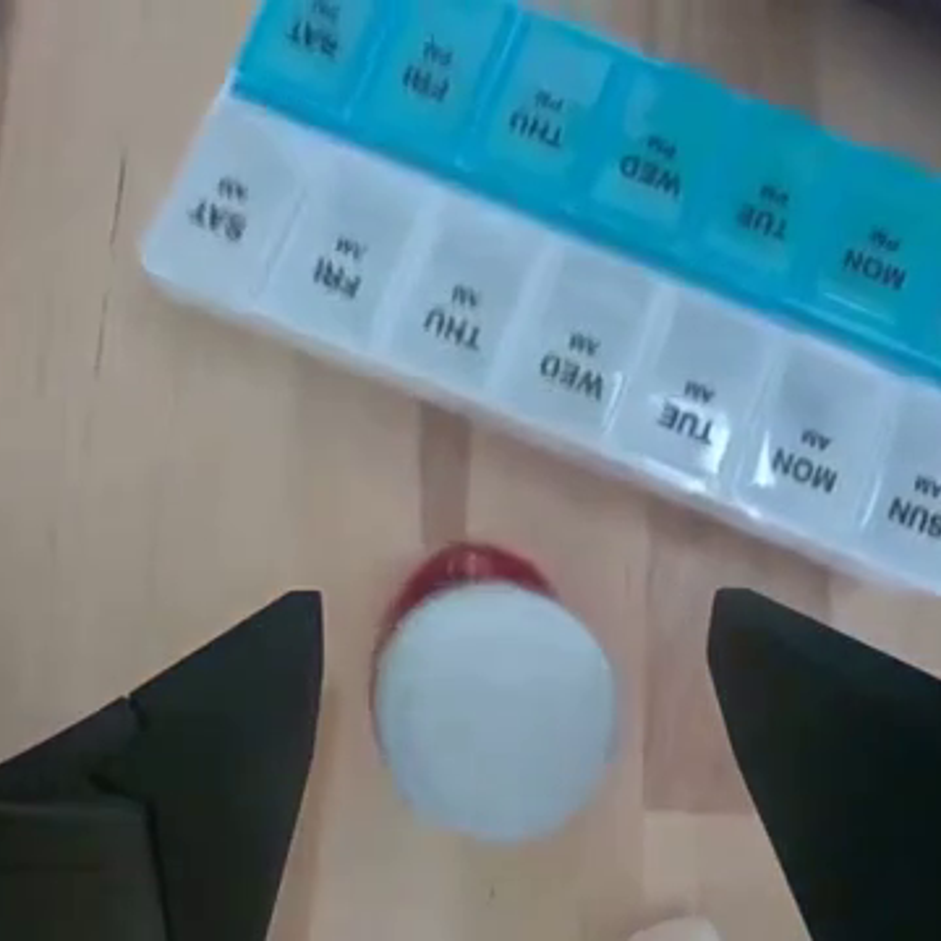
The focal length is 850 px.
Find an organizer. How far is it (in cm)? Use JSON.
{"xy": [500, 210], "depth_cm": 18.1}
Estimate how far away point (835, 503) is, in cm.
17.8
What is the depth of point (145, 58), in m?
0.217
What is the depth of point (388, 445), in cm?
20.8
